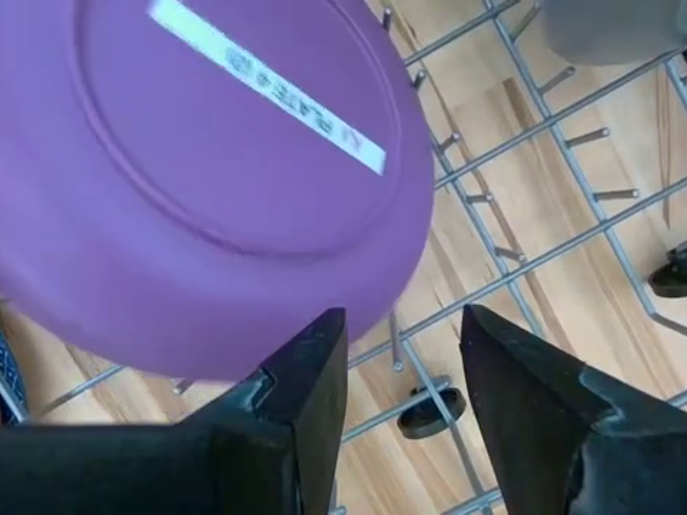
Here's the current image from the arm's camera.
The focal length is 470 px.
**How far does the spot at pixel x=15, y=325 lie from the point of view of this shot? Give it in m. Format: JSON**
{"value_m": 0.321}

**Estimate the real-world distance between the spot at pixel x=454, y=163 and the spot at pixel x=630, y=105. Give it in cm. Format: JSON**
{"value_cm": 11.7}

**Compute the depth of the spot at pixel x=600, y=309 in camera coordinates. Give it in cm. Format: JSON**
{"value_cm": 29.6}

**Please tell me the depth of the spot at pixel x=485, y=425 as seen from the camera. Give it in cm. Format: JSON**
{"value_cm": 9.0}

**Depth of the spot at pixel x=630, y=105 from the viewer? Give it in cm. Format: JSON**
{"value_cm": 28.2}

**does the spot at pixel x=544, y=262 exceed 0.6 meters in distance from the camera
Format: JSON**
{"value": false}

